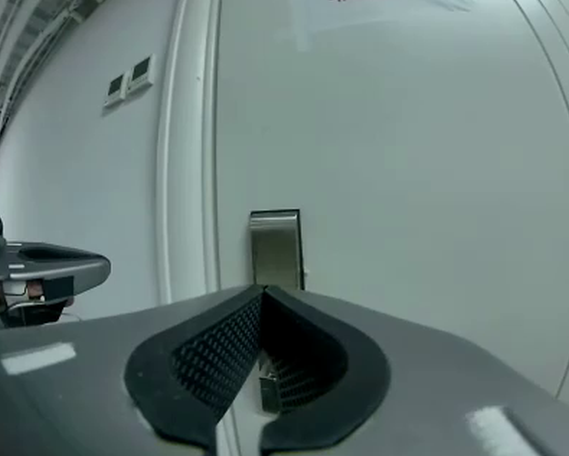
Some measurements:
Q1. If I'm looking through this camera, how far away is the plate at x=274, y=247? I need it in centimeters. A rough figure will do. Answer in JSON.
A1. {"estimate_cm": 28}

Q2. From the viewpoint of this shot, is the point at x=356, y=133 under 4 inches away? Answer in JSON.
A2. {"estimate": false}

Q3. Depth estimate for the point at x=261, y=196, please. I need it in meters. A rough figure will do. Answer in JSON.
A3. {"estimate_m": 0.29}

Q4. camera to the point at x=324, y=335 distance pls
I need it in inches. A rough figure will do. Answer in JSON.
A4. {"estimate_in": 3}

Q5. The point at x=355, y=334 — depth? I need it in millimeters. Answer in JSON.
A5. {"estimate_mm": 73}

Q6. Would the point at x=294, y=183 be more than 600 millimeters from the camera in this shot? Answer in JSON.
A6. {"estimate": false}

